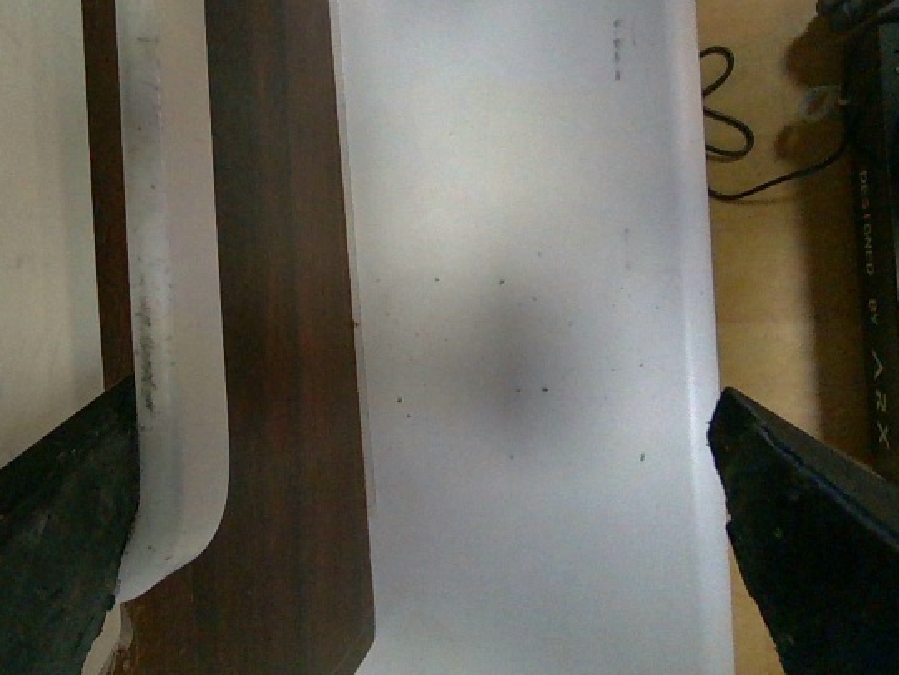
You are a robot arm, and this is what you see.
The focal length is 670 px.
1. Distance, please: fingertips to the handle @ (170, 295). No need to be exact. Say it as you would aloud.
four centimetres
